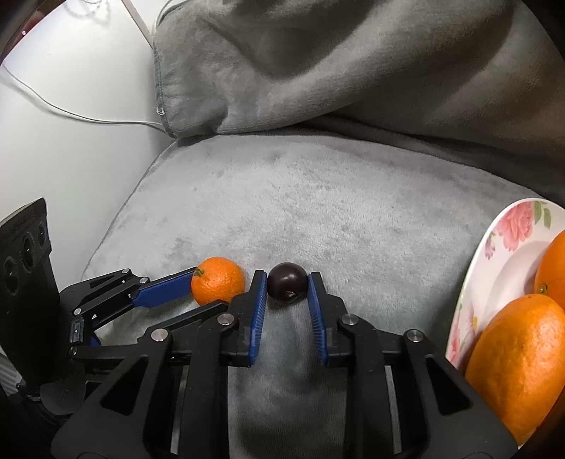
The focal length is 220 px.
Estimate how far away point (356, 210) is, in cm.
14.6
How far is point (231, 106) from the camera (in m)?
0.223
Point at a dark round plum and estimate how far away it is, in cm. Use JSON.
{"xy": [286, 286], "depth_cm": 11.7}
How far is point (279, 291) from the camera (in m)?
0.118
